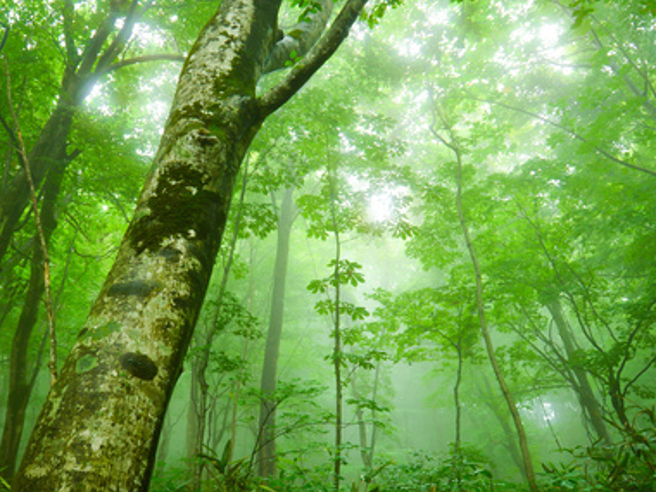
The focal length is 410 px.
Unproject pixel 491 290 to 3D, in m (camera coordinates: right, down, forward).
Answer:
(3.05, 0.81, 8.76)

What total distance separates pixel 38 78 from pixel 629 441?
8.23 meters

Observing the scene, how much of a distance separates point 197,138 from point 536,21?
14.9 metres

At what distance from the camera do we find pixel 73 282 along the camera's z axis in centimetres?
1054

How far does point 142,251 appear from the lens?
5.30 ft

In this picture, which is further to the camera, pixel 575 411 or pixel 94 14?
pixel 575 411

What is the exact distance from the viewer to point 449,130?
8.94m

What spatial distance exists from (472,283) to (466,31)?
8.28 meters

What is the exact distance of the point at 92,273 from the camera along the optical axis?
11.1 meters

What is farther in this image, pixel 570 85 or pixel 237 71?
pixel 570 85

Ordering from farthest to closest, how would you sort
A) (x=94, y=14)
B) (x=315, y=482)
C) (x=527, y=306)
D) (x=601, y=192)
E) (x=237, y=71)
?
(x=601, y=192) > (x=527, y=306) > (x=94, y=14) > (x=315, y=482) > (x=237, y=71)

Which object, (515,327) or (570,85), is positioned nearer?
(515,327)

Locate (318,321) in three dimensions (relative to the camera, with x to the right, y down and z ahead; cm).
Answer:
(-77, 395, 2272)

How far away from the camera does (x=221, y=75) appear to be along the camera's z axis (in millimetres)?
2205

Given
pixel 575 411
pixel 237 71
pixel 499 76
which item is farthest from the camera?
pixel 575 411

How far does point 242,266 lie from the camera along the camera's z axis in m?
8.46

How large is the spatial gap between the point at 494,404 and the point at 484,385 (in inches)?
98.4

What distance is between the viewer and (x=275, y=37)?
2.83 metres

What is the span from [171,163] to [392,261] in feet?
95.3

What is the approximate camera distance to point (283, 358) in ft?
66.5

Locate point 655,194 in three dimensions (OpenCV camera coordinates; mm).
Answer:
(6552, -1146, 9600)

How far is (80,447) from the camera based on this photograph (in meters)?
1.18

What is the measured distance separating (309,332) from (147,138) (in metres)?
15.1
